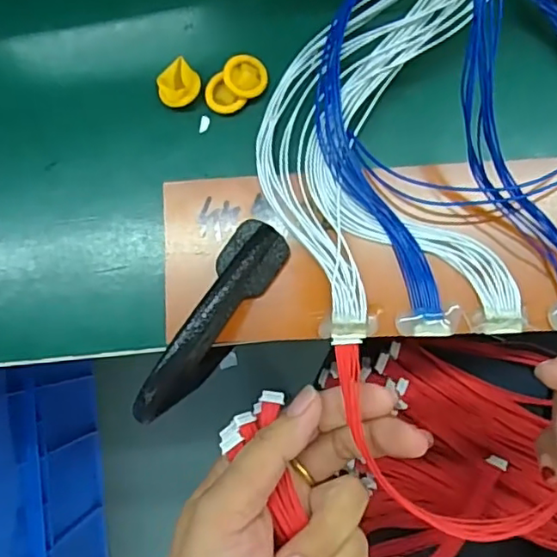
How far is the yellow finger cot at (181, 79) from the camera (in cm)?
27.5
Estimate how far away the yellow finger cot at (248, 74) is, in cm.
27.3
